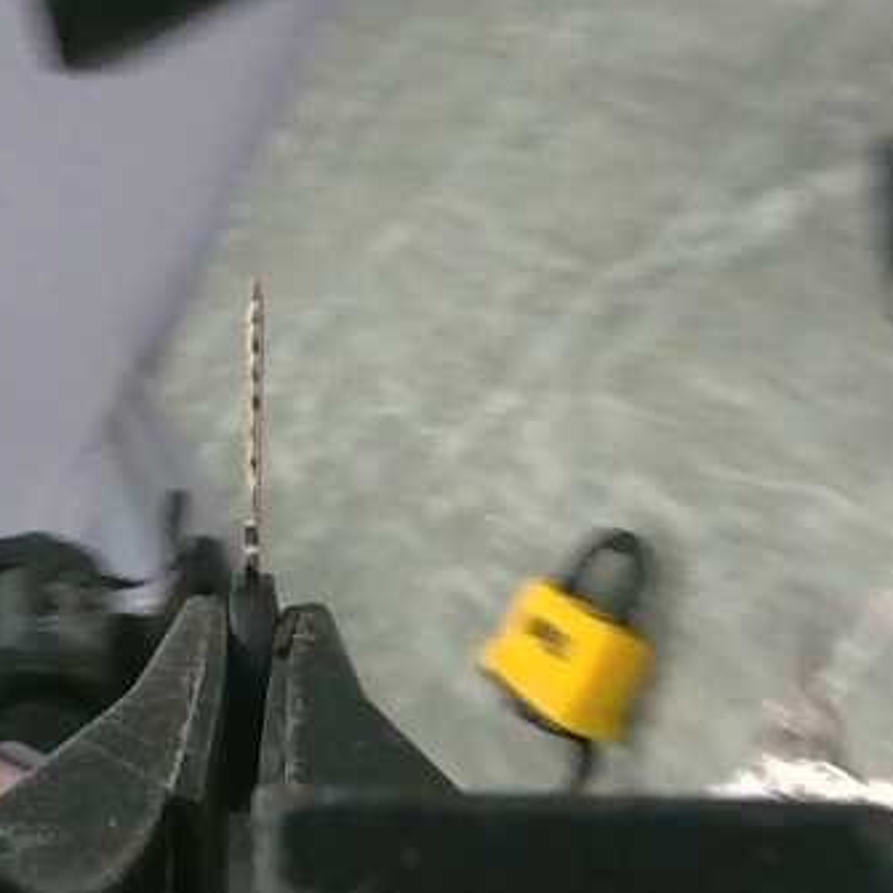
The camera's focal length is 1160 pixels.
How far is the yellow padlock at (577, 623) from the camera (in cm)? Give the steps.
Actual span ≈ 4.6 cm
Endpoints: (541, 579), (636, 695)
Apparent span = √((636 − 541)² + (695 − 579)²) = 150 px
Distance = focal length × actual span ÷ apparent span = 1160 × 4.6 ÷ 150 = 35.6 cm
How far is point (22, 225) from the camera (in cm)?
70.6
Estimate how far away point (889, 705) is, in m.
0.298
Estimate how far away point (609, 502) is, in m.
0.397
